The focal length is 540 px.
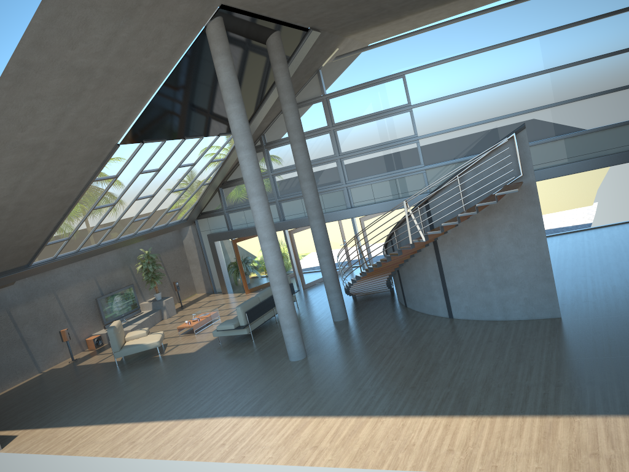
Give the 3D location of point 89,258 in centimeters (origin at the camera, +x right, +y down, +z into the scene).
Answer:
(-710, 71, 1724)

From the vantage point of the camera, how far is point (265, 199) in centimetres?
1085

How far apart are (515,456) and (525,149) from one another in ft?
18.2

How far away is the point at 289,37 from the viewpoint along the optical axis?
1311 cm

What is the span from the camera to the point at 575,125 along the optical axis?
1440 centimetres

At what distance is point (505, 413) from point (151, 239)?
50.0 feet

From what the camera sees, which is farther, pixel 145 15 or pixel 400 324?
pixel 400 324

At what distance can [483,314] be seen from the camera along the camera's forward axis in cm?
1088

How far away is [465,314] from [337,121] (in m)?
7.66

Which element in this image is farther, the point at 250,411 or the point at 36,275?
the point at 36,275

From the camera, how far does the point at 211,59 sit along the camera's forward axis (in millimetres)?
11546

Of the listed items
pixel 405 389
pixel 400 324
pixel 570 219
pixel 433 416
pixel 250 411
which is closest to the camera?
pixel 433 416

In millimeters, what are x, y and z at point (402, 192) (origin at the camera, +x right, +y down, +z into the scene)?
(2585, -1297, 16086)

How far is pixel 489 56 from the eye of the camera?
14.6 metres

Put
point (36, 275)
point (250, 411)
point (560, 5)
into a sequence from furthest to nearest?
point (36, 275) > point (560, 5) > point (250, 411)

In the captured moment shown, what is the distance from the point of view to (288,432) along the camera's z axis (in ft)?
26.9

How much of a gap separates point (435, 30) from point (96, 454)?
42.5 ft

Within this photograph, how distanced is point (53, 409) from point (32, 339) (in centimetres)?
402

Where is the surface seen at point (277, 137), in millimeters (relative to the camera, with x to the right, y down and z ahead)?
(-1172, -3141, 17462)

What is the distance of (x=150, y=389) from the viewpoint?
11616 millimetres

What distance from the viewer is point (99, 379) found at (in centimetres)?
1323

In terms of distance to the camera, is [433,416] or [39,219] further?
[39,219]

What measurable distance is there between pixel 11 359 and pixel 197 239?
7.82 metres
